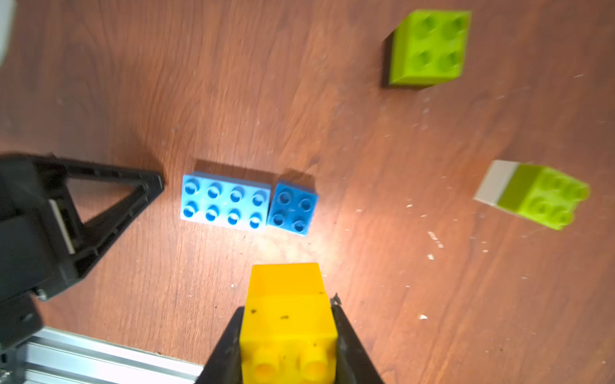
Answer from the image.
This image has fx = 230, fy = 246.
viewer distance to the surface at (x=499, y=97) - 180 mm
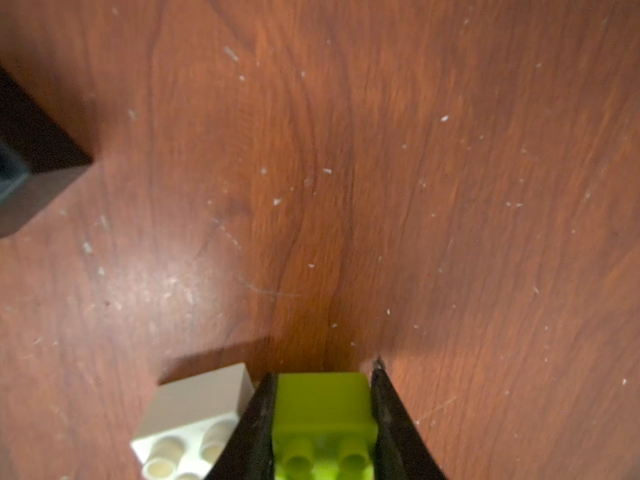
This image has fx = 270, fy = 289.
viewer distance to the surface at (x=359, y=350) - 100 mm
